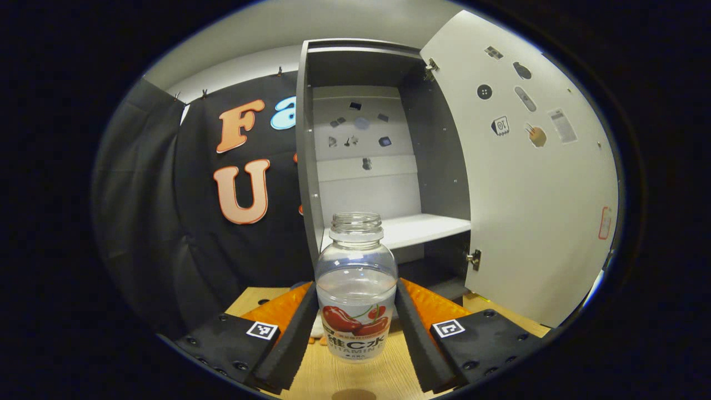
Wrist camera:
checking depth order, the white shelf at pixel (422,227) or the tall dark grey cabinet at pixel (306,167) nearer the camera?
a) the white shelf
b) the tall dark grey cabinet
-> b
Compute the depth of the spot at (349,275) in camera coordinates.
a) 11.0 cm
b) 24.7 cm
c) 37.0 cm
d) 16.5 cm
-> a
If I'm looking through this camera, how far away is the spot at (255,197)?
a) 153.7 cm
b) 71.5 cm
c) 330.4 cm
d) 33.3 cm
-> b
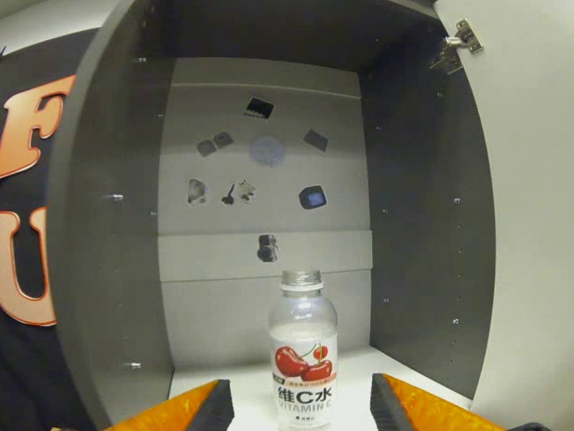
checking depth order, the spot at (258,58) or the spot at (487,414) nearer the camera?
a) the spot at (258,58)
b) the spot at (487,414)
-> b
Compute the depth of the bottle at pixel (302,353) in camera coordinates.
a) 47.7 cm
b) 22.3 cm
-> b
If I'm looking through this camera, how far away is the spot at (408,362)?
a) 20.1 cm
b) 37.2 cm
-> b
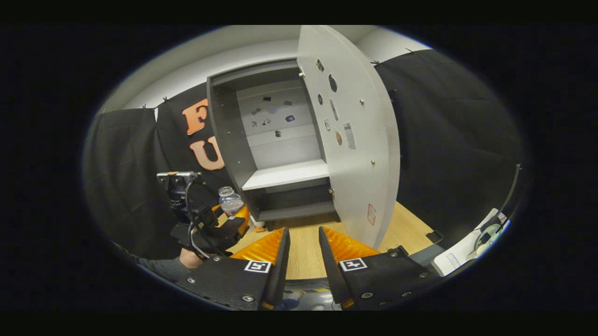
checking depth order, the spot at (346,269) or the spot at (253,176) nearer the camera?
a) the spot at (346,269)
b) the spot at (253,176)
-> a
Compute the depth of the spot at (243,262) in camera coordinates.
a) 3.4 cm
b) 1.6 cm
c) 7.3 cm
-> c
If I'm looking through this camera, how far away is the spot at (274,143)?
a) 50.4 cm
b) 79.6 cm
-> b
